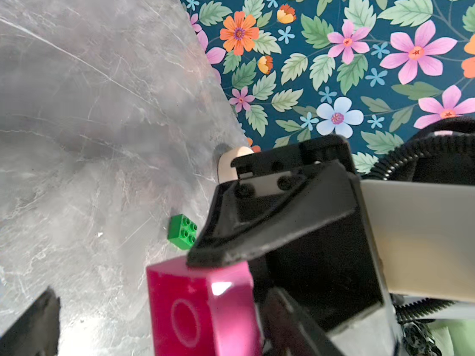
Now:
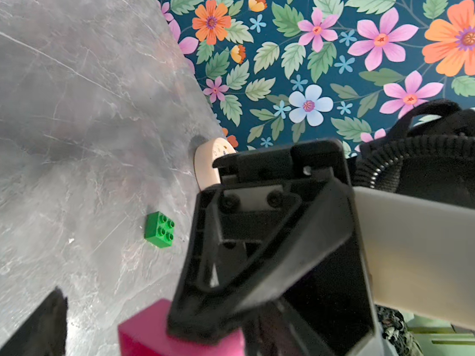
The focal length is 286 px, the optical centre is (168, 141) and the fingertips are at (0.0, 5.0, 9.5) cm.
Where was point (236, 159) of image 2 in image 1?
[252, 157]
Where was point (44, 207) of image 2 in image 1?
[77, 201]
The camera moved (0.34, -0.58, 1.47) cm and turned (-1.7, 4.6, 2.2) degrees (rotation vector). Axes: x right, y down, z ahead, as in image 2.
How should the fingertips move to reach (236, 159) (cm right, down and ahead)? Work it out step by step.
Match in image 1: (252, 157)
Lens distortion: small
Corrected for the turn = (252, 157) rotated by (1.7, -4.6, -2.2) degrees = (228, 146)
Shift in y = 146 - 159 = -13 px
Pixels from centre = 146 - 141 = 5 px
Depth = (focal length * move down - pixels from centre * move ahead) / shift = (286 * (-0.58) - 5 * 1.47) / (-13) = (-165.88 - 7.35) / (-13) = -173.23 / (-13) = 13.3 cm
Right of the camera = (x - centre x) * depth / focal length = (236 - 168) * 13.3 / 286 = 3.2 cm
Down from the camera = (y - centre y) * depth / focal length = (159 - 141) * 13.3 / 286 = 0.8 cm
From the fingertips = (right, down, depth) - fingertips = (3.2, 0.8, 13.3) - (0.0, 5.0, 9.5) = (3.2, -4.2, 3.8) cm
Between the fingers? no
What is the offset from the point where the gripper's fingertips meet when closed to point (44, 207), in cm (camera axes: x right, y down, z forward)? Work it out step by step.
Match in image 1: (77, 201)
Lens distortion: small
Corrected for the turn = (77, 201) rotated by (1.7, -4.6, -2.2) degrees = (54, 198)
Shift in x = 54 - 44 = 10 px
Pixels from centre = 54 - 168 = -114 px
Depth = (focal length * move right - pixels from centre * move ahead) / shift = (286 * 0.34 - (-114) * 1.47) / 10 = (97.24 - (-167.58)) / 10 = 264.82 / 10 = 26.5 cm
Right of the camera: about -11.4 cm
Down from the camera: about 5.7 cm
From the fingertips = (right, down, depth) - fingertips = (-11.4, 5.7, 26.5) - (0.0, 5.0, 9.5) = (-11.4, 0.7, 17.0) cm
Between the fingers? no
